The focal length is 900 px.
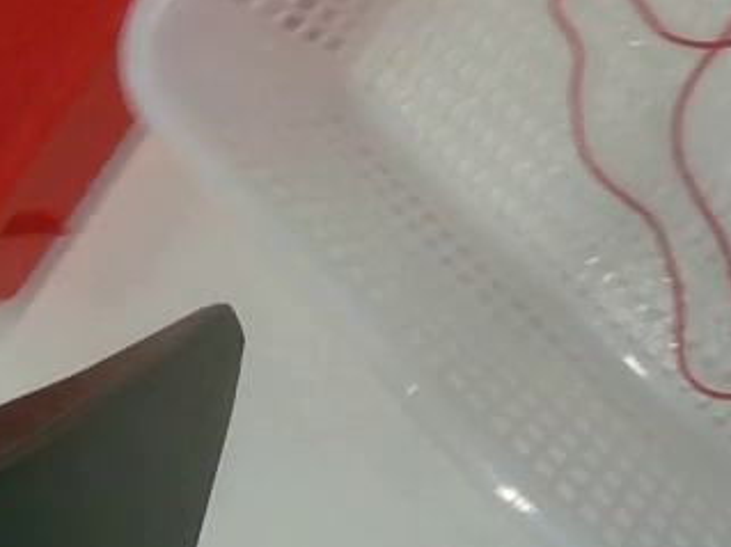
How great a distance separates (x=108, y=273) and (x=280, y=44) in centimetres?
17.7

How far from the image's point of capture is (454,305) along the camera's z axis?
1.149ft

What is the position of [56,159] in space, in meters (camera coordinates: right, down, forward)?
(-0.141, -0.054, 0.434)

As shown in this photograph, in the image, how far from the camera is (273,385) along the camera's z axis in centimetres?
46.0

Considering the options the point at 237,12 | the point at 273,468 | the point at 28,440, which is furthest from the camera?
the point at 273,468

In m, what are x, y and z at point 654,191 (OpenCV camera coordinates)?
(0.123, -0.035, 0.367)

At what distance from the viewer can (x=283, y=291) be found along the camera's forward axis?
455 mm

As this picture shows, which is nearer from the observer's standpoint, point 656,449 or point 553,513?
point 553,513

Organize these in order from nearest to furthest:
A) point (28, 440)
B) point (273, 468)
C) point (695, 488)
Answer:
point (28, 440) → point (695, 488) → point (273, 468)

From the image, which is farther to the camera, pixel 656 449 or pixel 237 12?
pixel 237 12

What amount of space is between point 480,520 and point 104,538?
333 millimetres

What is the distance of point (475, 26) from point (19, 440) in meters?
0.34

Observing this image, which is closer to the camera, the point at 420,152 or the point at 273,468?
the point at 420,152

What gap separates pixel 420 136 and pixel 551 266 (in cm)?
8.6

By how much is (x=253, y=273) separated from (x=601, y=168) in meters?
0.18

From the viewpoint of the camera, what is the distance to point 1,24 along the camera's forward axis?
518 mm

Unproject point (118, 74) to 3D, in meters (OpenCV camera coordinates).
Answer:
(-0.112, -0.092, 0.425)

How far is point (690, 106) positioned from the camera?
360mm

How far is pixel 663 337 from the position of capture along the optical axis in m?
0.36

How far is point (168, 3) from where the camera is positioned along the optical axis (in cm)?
34.7

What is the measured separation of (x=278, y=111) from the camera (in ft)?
1.24

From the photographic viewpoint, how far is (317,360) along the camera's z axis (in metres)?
0.45

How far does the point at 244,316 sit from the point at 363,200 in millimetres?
123
